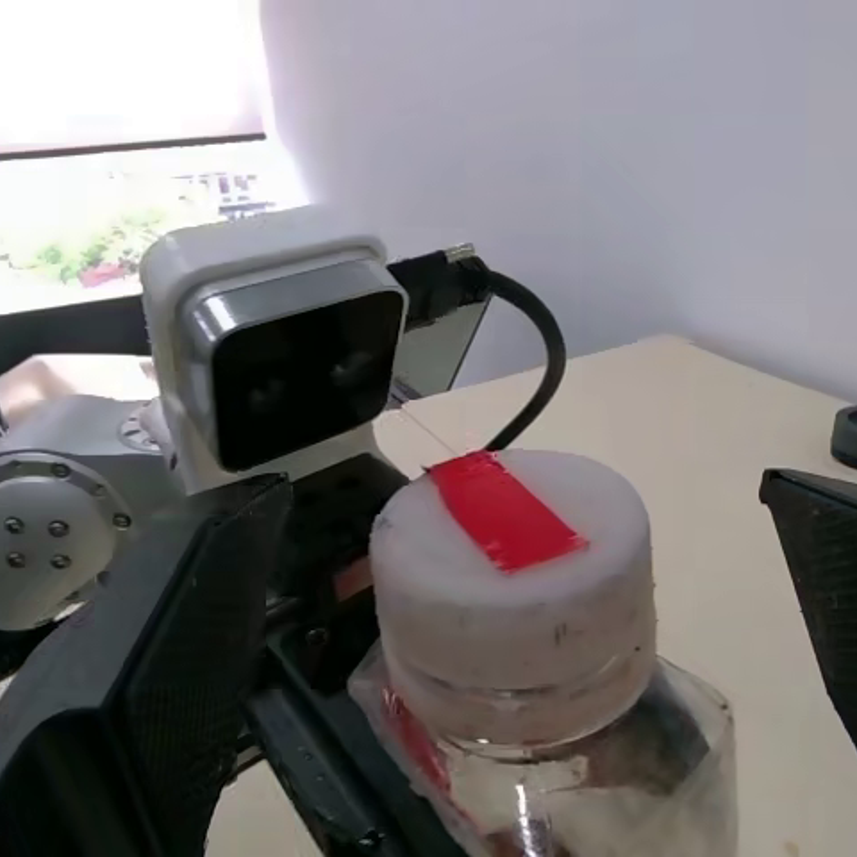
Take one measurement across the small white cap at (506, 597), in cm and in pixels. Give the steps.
Physical size ≈ 3.6 cm
Endpoints: (379, 605), (652, 589)
Apparent size = √((652 − 379)² + (605 − 589)²) = 273 px
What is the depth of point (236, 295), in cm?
12.7
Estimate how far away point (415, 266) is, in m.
0.16
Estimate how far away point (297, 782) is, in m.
0.12
